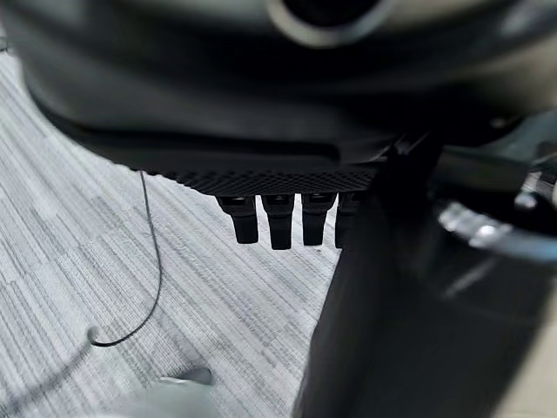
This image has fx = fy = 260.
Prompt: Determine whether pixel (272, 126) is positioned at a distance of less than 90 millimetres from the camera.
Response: yes

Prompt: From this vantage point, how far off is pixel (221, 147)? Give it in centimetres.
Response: approximately 6.2 centimetres

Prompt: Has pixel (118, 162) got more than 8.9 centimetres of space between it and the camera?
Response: no

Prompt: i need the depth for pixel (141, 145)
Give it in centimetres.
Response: approximately 6.2 centimetres

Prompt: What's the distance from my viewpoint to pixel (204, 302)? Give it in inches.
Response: approximately 26.2 inches

